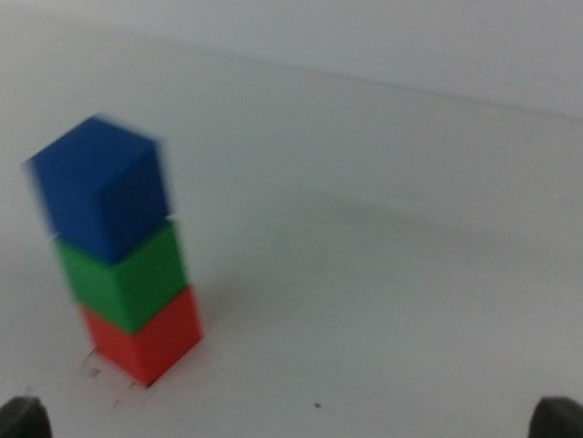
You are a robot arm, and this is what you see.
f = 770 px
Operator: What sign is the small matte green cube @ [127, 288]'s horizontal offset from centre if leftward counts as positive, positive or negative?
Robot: Positive.
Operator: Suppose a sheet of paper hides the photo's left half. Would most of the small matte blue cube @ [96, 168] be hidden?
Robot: Yes.
